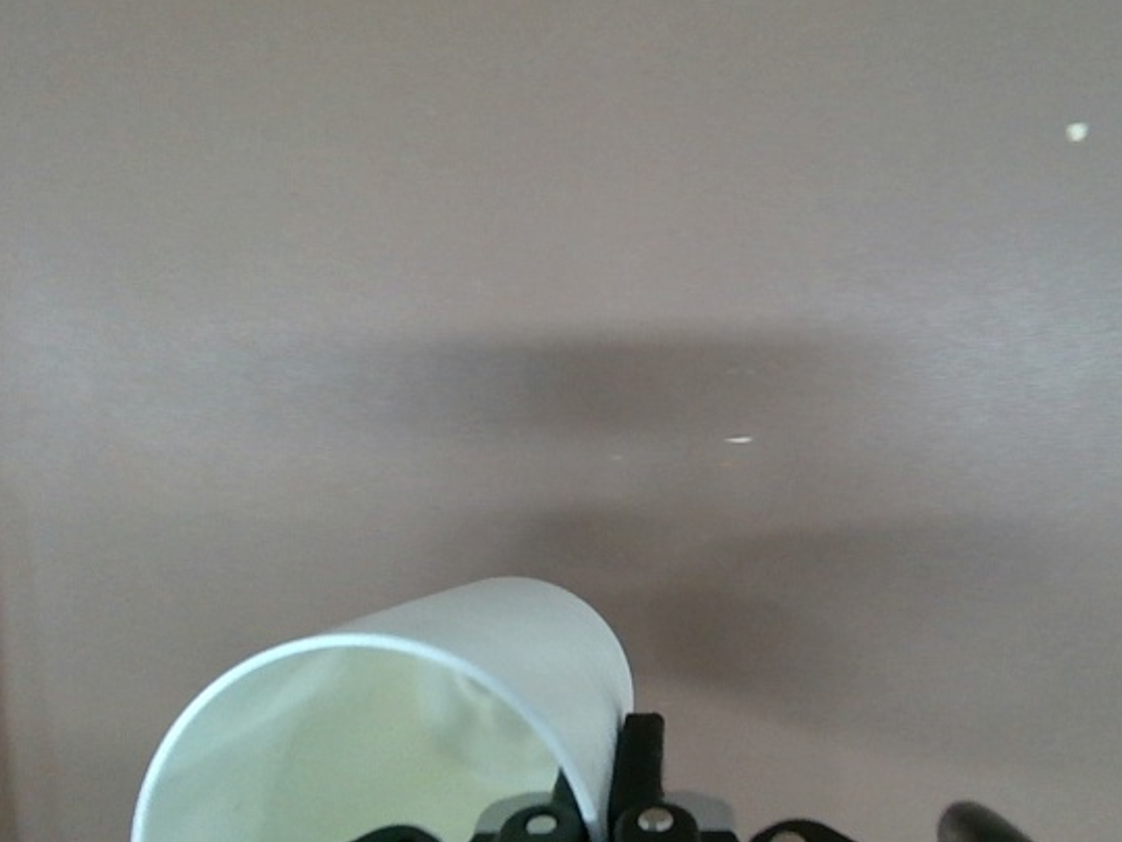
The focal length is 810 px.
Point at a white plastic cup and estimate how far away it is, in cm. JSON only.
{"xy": [441, 707], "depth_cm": 19.5}
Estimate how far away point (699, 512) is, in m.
0.25
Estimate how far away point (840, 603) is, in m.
0.25
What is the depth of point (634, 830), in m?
0.12
